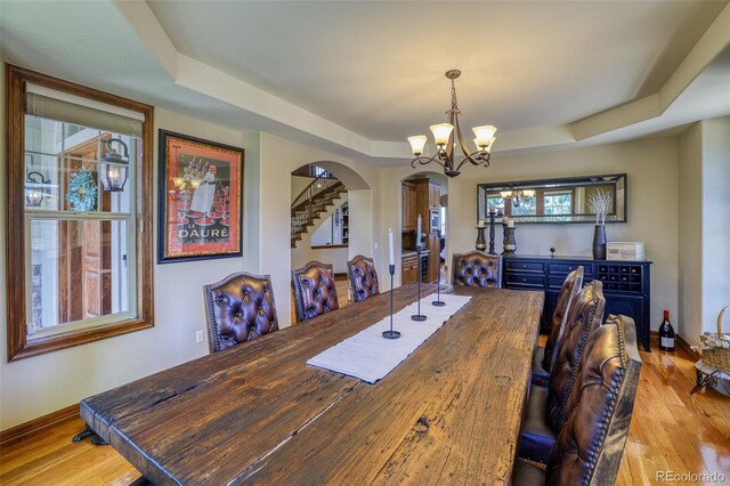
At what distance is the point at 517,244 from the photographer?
482 cm

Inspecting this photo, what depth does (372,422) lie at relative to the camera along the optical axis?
1008 mm

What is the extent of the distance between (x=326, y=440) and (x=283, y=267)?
318 centimetres

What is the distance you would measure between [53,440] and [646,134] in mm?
5751

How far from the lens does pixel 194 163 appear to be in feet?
10.6

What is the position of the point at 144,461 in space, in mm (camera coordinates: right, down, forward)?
(-545, 539, 858)

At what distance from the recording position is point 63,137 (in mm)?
2473

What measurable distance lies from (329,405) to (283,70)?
251 centimetres

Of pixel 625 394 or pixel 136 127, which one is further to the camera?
pixel 136 127

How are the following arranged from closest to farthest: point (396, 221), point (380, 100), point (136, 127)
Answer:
point (136, 127)
point (380, 100)
point (396, 221)

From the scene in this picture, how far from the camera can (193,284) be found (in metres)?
3.28

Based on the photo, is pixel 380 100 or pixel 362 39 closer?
pixel 362 39

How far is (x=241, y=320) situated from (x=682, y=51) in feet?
11.2

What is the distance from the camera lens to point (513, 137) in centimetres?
438

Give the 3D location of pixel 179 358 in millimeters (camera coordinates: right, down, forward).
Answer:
(-1678, 1048, 3146)

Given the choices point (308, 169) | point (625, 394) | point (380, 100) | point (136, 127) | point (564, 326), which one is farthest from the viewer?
point (308, 169)

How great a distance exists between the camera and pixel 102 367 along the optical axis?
2.61 metres

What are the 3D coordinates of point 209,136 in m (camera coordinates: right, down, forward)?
(-1.51, -1.04, 3.38)

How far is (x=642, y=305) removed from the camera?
12.3ft

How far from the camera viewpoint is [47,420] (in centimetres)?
232

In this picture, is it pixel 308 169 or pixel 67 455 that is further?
pixel 308 169

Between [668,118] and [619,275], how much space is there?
5.43 feet

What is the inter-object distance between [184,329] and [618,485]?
130 inches
